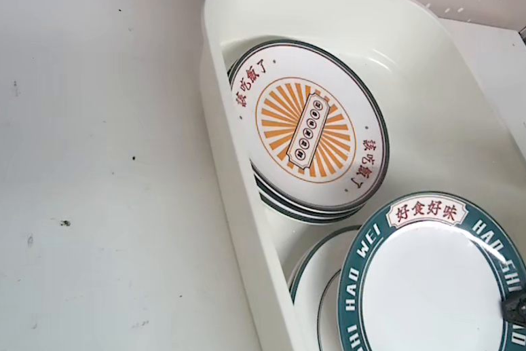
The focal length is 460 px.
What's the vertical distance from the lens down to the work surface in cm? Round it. 35 cm.
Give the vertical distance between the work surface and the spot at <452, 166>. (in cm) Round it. 2 cm.
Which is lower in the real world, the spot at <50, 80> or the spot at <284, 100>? The spot at <50, 80>.
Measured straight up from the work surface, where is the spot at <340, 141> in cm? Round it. 2 cm.
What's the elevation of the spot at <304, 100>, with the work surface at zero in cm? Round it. 2 cm.
